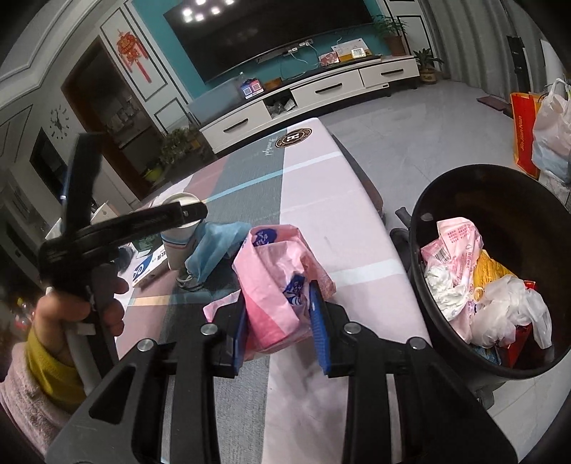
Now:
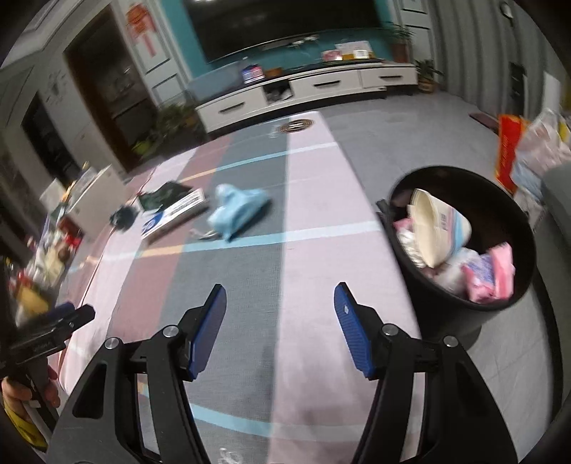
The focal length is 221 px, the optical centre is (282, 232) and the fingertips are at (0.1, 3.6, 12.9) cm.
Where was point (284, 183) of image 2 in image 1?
[279, 213]
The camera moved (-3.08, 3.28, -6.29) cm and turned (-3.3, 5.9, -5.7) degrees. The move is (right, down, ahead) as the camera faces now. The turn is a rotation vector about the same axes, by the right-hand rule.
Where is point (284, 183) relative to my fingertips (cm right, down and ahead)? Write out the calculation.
In image 1: (279, 213)
Lens distortion: small
With the camera's turn undone = (279, 213) rotated by (3.3, -5.9, 5.7) degrees = (259, 199)
Parallax in x = 259 - 284 = -25 px
Pixels from centre = 259 - 282 = -23 px
Depth = (focal length * move right - pixels from centre * move ahead) / parallax = (221 * (-3.08) - (-23) * (-6.29)) / (-25) = (-680.68 - 144.67) / (-25) = -825.35 / (-25) = 33.0 cm
Right of the camera = (x - centre x) * depth / focal length = (284 - 282) * 33.0 / 221 = 0.3 cm
Down from the camera = (y - centre y) * depth / focal length = (183 - 232) * 33.0 / 221 = -7.3 cm
From the fingertips = (right, down, depth) - fingertips = (0.3, -7.3, 33.0) - (0.1, 3.6, 12.9) = (0.2, -10.9, 20.1) cm
Between the fingers? no
